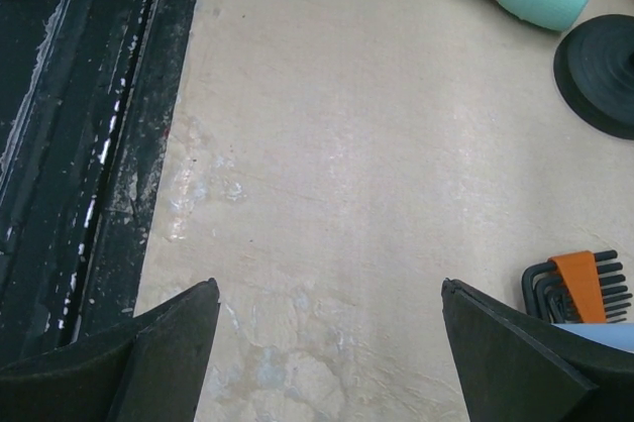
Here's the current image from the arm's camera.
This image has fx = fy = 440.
(1) Where should a text box go to avoid covering the round-base mic holder located at x=630, y=103, left or right?
Solution: Left
(2) If the gripper is at the image centre, which way, left or right, must it move in the image to get away from the round-base mic holder located at x=630, y=103?
Solution: Left
